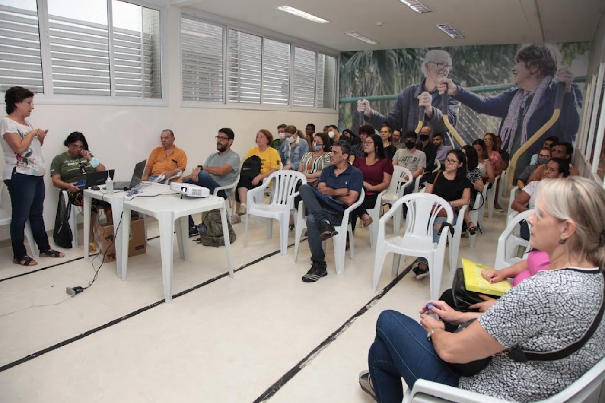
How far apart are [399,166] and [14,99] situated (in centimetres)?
412

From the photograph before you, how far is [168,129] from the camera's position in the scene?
17.3ft

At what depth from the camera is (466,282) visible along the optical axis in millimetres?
1814

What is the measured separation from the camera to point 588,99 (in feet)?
20.2

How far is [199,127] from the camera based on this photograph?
19.4 feet

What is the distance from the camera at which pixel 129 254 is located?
3.77 meters

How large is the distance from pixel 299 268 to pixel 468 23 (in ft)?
15.9

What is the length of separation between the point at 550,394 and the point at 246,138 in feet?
20.0

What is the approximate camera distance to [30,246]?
3.72 meters

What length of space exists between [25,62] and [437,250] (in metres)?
4.29

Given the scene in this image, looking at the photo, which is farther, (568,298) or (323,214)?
(323,214)

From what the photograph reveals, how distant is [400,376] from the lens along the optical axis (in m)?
1.60

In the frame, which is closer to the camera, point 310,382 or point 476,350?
point 476,350

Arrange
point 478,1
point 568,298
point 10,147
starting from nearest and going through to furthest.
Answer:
point 568,298
point 10,147
point 478,1

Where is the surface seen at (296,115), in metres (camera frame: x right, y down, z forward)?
(-0.12, -1.71, 8.05)

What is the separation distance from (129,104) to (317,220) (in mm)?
3008

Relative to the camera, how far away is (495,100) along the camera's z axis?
7.98 m

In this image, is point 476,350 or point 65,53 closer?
point 476,350

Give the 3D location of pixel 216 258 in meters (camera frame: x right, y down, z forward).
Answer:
(-0.82, 0.54, 3.86)

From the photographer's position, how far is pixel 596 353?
43.8 inches

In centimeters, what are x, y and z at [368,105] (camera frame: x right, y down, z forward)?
(151, -220, 920)

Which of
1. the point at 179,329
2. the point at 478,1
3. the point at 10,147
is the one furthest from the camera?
the point at 478,1

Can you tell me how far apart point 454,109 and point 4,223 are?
7785mm
